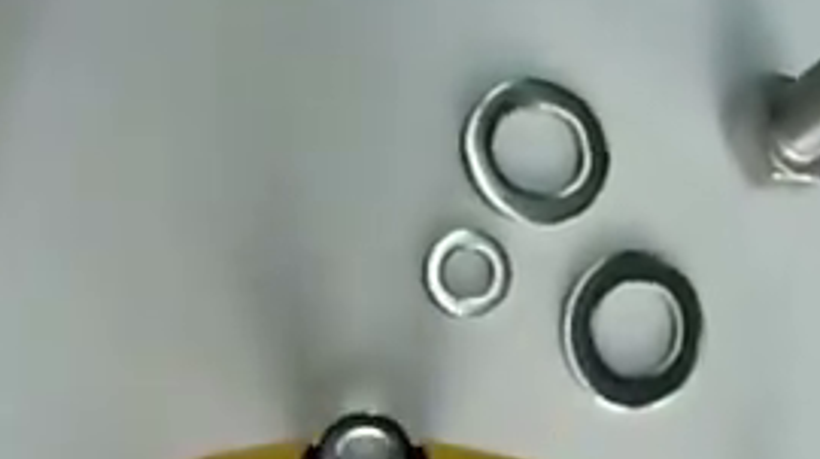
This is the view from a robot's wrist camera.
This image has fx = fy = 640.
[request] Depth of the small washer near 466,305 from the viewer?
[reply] 134 mm
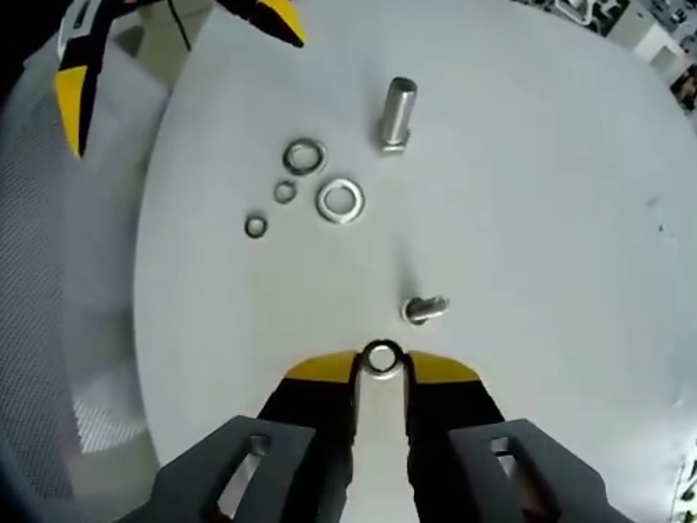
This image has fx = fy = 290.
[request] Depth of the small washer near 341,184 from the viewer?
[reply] 221 mm
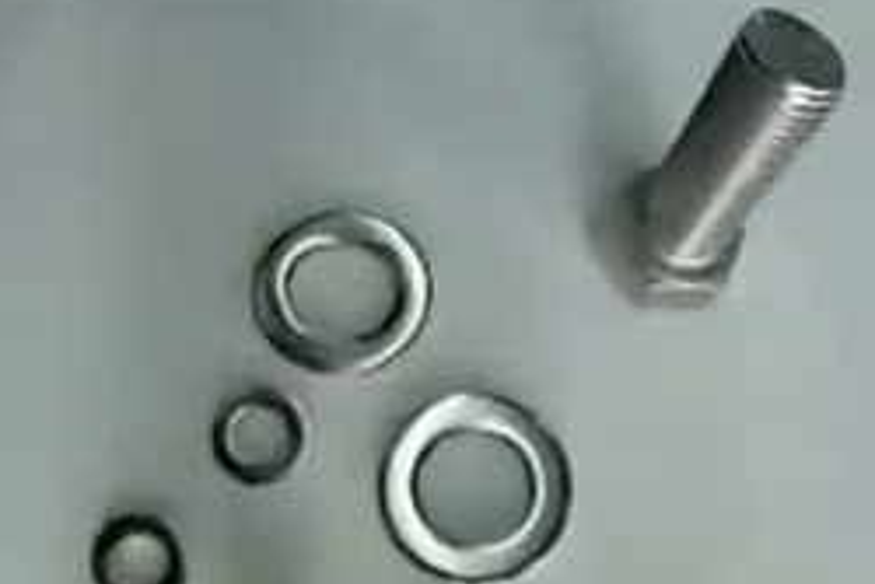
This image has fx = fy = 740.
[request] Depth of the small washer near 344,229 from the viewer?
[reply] 154 mm
